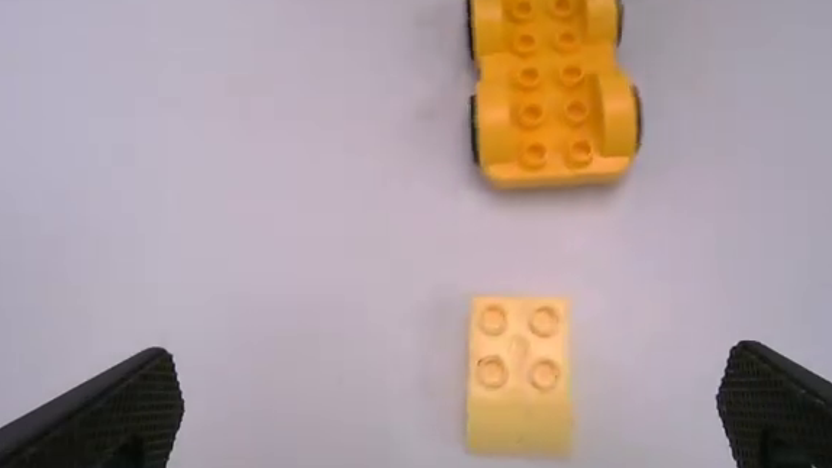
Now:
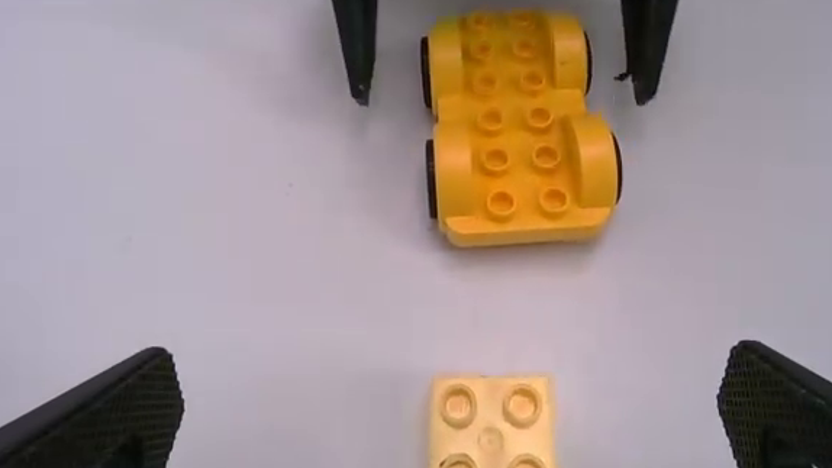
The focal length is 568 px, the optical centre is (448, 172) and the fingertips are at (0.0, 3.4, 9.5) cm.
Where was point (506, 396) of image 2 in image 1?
[531, 313]
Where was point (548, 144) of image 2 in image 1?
[578, 99]
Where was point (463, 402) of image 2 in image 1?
[496, 316]
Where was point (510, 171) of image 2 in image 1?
[544, 124]
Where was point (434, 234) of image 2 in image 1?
[475, 175]
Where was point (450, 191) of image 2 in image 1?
[490, 143]
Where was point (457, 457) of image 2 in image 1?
[491, 357]
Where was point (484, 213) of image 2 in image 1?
[520, 162]
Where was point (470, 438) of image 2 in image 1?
[502, 343]
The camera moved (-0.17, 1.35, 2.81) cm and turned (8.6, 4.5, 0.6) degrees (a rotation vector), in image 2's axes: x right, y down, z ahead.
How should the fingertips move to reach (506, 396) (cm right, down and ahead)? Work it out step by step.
In image 1: (531, 313)
Lens distortion: small
Without the rotation = (531, 313) rotated by (-8.6, -4.5, -0.6) degrees = (491, 405)
Shift in x = 491 − 506 = -15 px
Pixels from centre = 491 − 448 = 43 px
Depth = (focal length × move right − pixels from centre × move ahead) / shift = (568 × (-0.17) − 43 × 2.81) / (-15) = (-96.56 − 120.83) / (-15) = -217.39 / (-15) = 14.5 cm
Right of the camera = (x − centre x) × depth / focal length = (506 − 448) × 14.5 / 568 = 1.5 cm
Down from the camera = (y − centre y) × depth / focal length = (396 − 172) × 14.5 / 568 = 5.7 cm
From the fingertips = (right, down, depth) − fingertips = (1.5, 5.7, 14.5) − (0.0, 3.4, 9.5) = (1.5, 2.3, 5.0) cm
If I closed now, would that point be between the fingertips? no
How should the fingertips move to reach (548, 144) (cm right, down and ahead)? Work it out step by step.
In image 1: (578, 99)
Lens distortion: small
Without the rotation = (578, 99) rotated by (-8.6, -4.5, -0.6) degrees = (531, 184)
Shift in y = 184 − 144 = 40 px
Pixels from centre = 184 − 172 = 12 px
Depth = (focal length × move down − pixels from centre × move ahead) / shift = (568 × 1.35 − 12 × 2.81) / 40 = (766.8 − 33.72) / 40 = 733.08 / 40 = 18.3 cm
Right of the camera = (x − centre x) × depth / focal length = (548 − 448) × 18.3 / 568 = 3.2 cm
Down from the camera = (y − centre y) × depth / focal length = (144 − 172) × 18.3 / 568 = -0.9 cm
From the fingertips = (right, down, depth) − fingertips = (3.2, -0.9, 18.3) − (0.0, 3.4, 9.5) = (3.2, -4.3, 8.8) cm
If I closed now, would that point be between the fingertips? no
